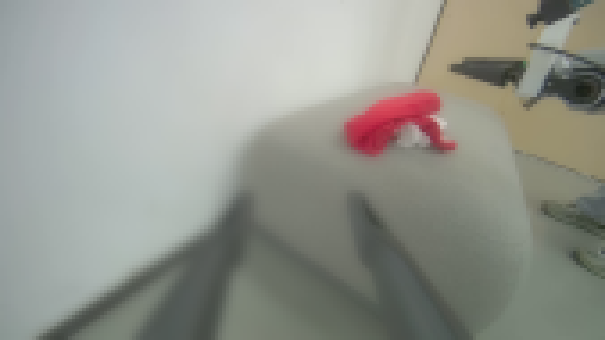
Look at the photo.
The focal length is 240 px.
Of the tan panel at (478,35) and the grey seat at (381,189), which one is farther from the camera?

the tan panel

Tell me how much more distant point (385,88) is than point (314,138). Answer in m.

0.457 m

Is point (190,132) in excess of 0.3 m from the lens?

yes

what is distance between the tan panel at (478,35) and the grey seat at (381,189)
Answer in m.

1.633 m

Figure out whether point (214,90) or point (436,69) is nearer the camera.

point (214,90)

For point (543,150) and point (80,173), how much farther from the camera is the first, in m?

1.163 m

